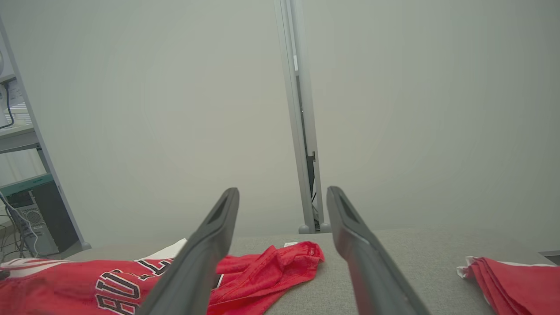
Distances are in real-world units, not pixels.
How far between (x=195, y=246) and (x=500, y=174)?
88.5 centimetres

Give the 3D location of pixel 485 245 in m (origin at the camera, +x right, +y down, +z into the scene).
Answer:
(0.351, 0.150, 0.351)

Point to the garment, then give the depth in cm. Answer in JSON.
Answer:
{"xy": [262, 267], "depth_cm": 31.2}

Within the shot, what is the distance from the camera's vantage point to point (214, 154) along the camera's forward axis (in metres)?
0.743

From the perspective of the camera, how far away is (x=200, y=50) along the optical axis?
27.00 inches

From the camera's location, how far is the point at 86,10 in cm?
69.6

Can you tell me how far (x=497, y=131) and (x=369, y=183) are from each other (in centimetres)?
37.8

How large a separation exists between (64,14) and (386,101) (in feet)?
3.473

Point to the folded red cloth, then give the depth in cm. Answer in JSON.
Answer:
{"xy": [519, 280], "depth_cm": 21.9}

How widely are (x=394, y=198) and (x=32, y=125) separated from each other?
1337mm

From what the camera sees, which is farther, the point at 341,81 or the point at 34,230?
the point at 34,230

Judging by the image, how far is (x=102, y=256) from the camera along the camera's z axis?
1.640ft

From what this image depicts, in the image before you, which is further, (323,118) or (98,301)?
(323,118)

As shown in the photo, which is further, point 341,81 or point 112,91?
point 112,91

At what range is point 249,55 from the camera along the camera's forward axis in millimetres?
673

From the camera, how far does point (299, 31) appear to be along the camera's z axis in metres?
0.649

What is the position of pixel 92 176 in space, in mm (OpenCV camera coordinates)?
(-715, 74, 815)

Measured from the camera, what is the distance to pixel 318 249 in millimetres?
359

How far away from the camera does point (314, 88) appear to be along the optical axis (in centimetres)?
66.8
